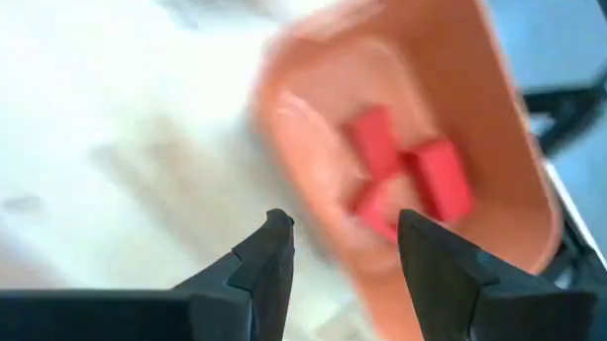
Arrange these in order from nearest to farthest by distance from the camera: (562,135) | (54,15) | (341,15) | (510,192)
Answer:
(341,15) → (54,15) → (510,192) → (562,135)

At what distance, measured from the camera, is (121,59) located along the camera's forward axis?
0.693 ft

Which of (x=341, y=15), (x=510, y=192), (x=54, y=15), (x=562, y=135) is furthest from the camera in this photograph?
(x=562, y=135)

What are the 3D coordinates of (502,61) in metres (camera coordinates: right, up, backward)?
(0.116, 0.064, -0.182)

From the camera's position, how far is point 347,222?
25.6 cm

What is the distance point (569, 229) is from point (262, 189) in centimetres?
29.1

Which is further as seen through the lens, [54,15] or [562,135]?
[562,135]

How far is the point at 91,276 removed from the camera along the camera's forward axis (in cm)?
22.2

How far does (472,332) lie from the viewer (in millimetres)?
62

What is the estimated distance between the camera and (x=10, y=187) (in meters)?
0.206

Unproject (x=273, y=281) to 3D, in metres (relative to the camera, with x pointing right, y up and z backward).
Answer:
(-0.007, -0.026, -0.076)

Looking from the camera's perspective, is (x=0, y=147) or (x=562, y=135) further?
(x=562, y=135)

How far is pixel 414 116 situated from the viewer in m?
0.258

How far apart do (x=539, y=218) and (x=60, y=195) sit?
1.061 ft

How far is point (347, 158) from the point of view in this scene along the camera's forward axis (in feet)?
0.818

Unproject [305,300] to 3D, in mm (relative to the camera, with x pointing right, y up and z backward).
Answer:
(2, -106, -260)

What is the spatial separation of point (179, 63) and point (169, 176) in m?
0.078

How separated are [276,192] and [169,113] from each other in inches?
3.68

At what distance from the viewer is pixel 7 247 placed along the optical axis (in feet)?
0.686

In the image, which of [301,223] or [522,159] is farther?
[301,223]

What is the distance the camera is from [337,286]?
26.5cm

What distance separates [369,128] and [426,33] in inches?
2.93

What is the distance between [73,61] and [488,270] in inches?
9.78
